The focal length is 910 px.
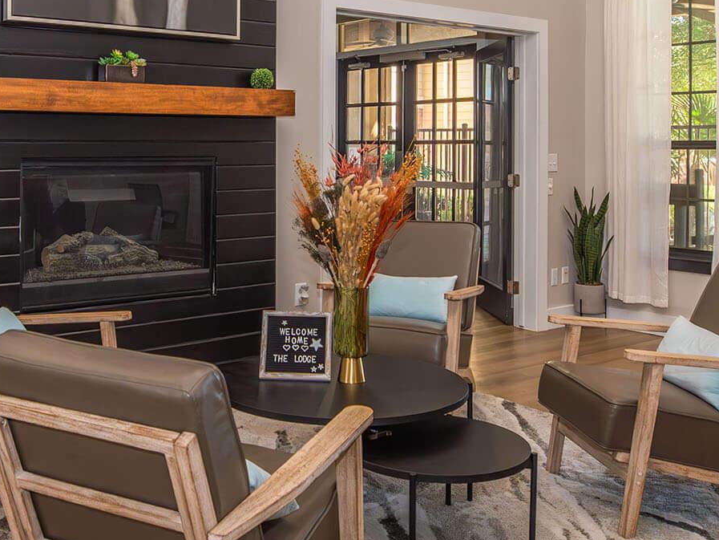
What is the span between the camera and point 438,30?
733 cm

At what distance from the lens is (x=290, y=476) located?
6.50 ft

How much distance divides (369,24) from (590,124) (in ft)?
6.83

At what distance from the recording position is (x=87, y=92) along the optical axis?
13.0ft

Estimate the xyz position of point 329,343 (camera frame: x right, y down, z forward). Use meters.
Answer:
(-0.12, 0.24, 3.28)

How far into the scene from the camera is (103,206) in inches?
171

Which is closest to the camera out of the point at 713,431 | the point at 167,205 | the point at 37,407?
the point at 37,407

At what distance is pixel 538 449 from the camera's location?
4.26m

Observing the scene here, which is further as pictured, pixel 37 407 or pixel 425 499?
pixel 425 499

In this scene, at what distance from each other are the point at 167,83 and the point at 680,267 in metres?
3.96

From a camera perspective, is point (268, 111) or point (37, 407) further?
point (268, 111)

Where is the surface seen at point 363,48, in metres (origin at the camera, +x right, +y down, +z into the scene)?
(0.02, -1.88, 7.63)

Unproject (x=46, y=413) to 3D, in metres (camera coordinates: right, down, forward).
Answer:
(-0.64, 0.29, 1.81)

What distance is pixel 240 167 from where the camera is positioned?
489cm

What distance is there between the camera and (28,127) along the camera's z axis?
13.1 feet

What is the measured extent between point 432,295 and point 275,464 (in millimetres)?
2025

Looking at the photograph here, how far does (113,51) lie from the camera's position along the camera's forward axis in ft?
13.8

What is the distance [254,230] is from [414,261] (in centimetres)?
94

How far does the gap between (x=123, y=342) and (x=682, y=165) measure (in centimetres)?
418

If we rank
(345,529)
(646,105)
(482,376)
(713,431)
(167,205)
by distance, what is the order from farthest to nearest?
(646,105) → (482,376) → (167,205) → (713,431) → (345,529)

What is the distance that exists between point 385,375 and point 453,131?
13.1 ft

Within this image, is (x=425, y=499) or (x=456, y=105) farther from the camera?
(x=456, y=105)

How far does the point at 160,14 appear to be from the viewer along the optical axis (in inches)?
172
